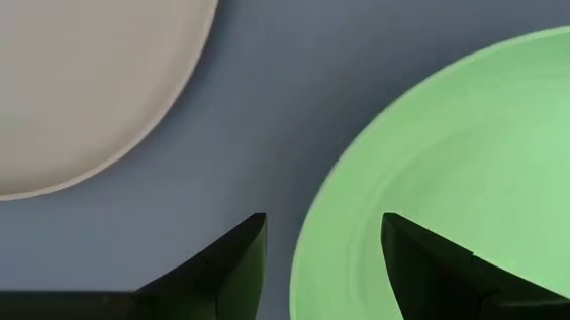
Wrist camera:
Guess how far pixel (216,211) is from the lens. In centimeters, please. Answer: 20.1 cm.
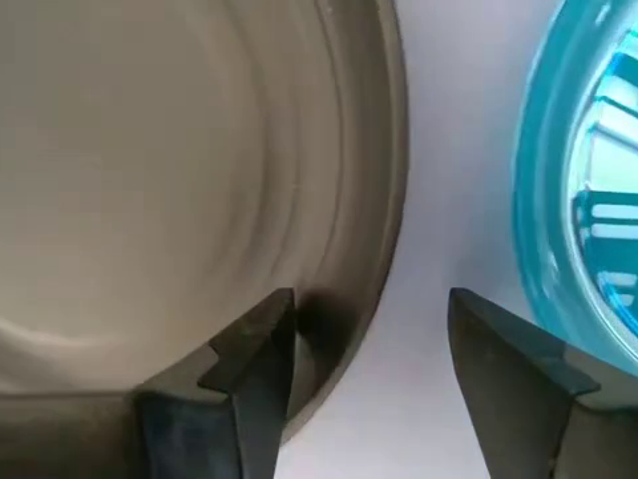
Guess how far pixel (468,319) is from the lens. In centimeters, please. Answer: 9.3 cm.
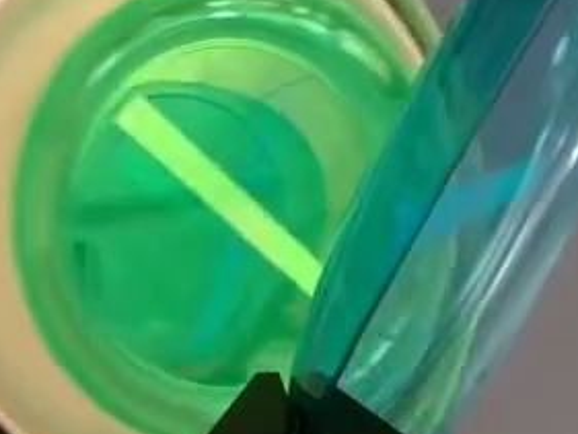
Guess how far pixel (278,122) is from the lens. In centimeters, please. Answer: 24.7 cm.
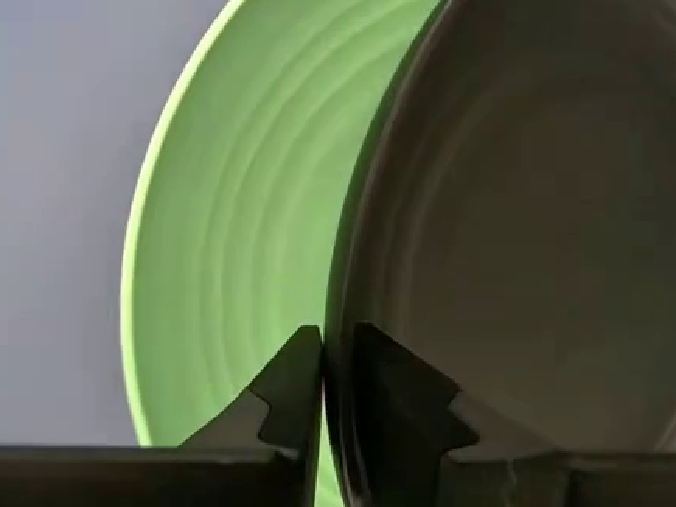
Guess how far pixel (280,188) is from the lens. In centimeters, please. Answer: 15.7 cm.
